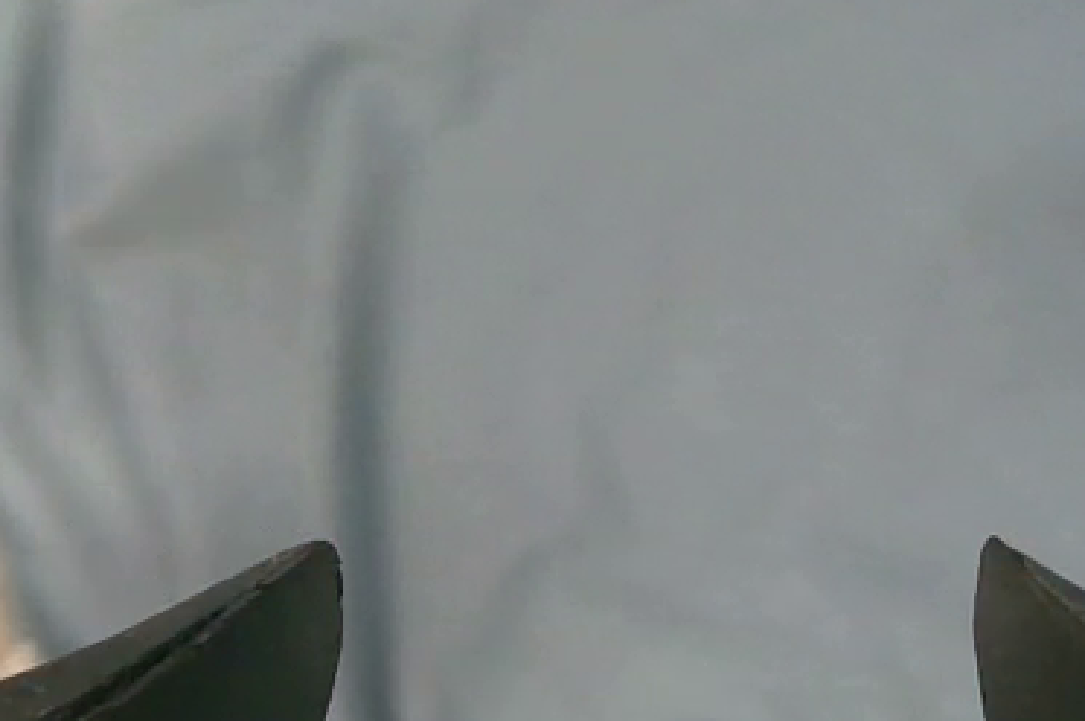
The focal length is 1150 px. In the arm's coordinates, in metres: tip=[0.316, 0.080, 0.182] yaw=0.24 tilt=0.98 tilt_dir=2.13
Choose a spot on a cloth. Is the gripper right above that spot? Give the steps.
Cloth: at (647, 190)
Spot straight below the gripper: (960, 523)
Error right in the image ≈ -0.092 m
Error up in the image ≈ 0.099 m
Image right, in the arm's axes = (cos(yaw), sin(yaw)) = (cos(0.24), sin(0.24)) = (0.971, 0.238)
Image up, in the arm's axes = (-sin(yaw), cos(yaw)) = (-0.238, 0.971)
Move = error right * image right + error up * image up = -0.092 * (0.971, 0.238) + 0.099 * (-0.238, 0.971) = (-0.113, 0.074) m
Goal = tip + move = (0.316, 0.080) + (-0.113, 0.074) = (0.203, 0.154) m
Distance to move = sqrt((-0.113)^2 + 0.074^2) = 0.135 m
Lined up (within 0.02 m)? 0.135 >= 0.02, so no
